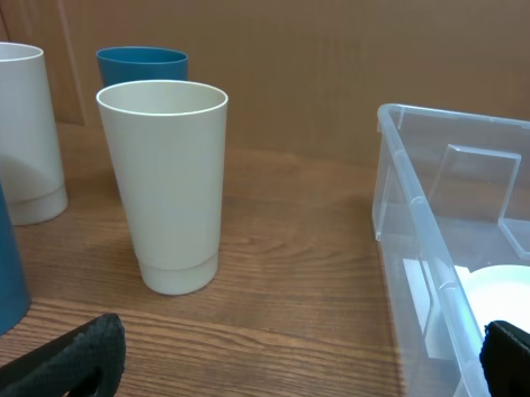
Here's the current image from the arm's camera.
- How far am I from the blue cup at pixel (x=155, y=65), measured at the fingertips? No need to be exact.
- Approximately 34cm.
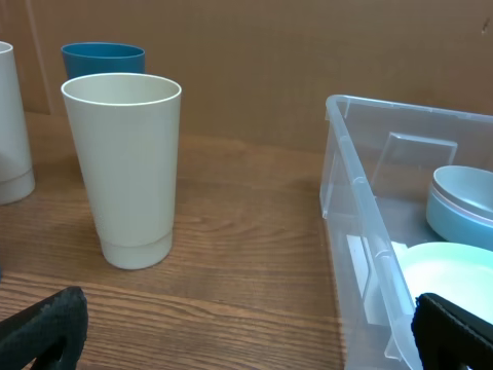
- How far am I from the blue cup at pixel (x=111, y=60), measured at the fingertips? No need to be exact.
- Approximately 33cm.
